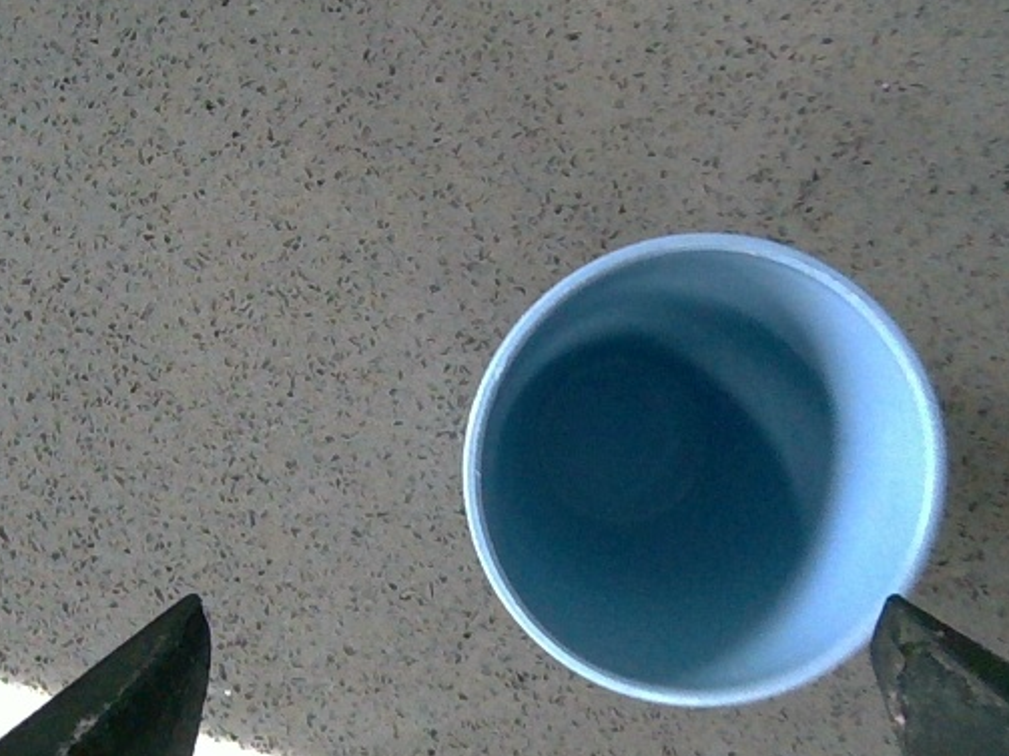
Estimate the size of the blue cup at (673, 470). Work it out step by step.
Real size ≈ 7.5 cm
Endpoints: (464, 470), (943, 470)
Apparent size = 943 - 464 = 479 px
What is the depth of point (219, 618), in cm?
24.1
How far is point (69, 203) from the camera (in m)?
0.240
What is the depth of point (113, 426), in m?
0.241
